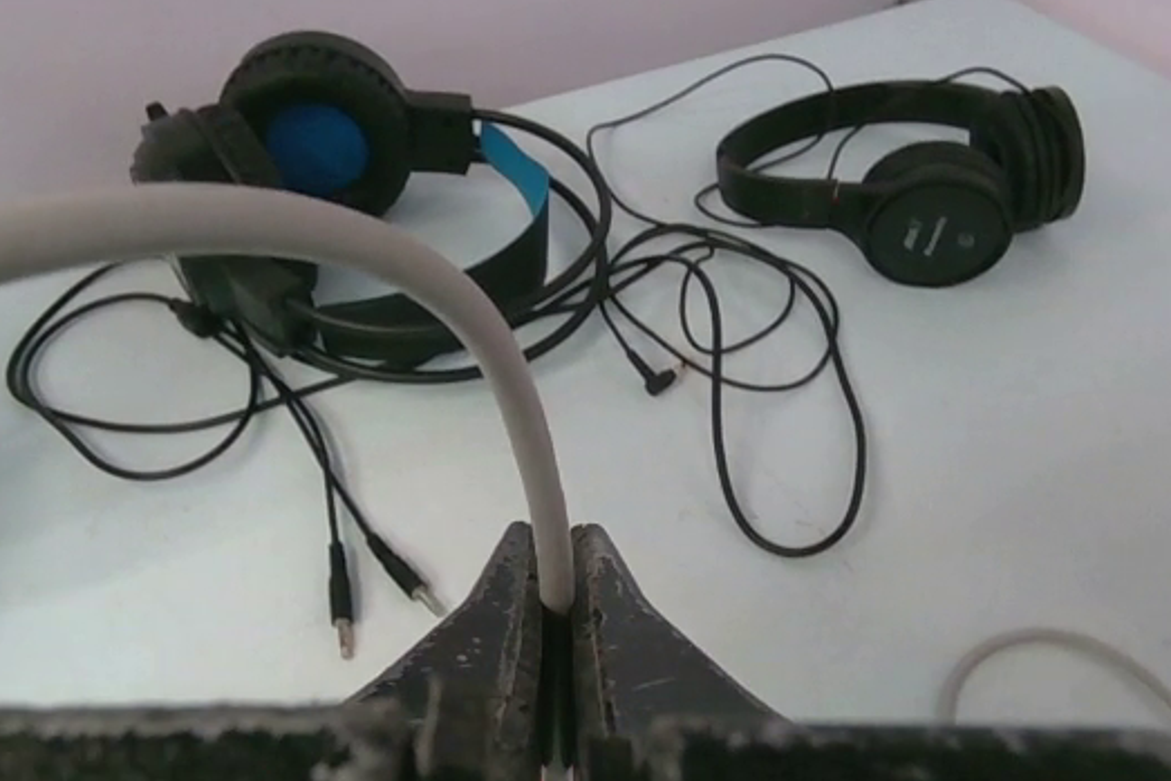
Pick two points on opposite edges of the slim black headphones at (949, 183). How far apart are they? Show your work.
Actual span: about 16.9 cm
Edge pixels: (719, 183), (1082, 183)
Apparent span = 1082 - 719 = 363 px
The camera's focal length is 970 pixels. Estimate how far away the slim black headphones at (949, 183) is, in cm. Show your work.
Distance from the camera = focal length * actual span / apparent span = 970 * 16.9 / 363 = 45.2 cm
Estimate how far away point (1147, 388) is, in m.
0.412
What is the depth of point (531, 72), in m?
0.689
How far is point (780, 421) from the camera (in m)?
0.411
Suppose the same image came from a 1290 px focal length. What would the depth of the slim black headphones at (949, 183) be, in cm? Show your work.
Distance from the camera = focal length * actual span / apparent span = 1290 * 16.9 / 363 = 60.1 cm
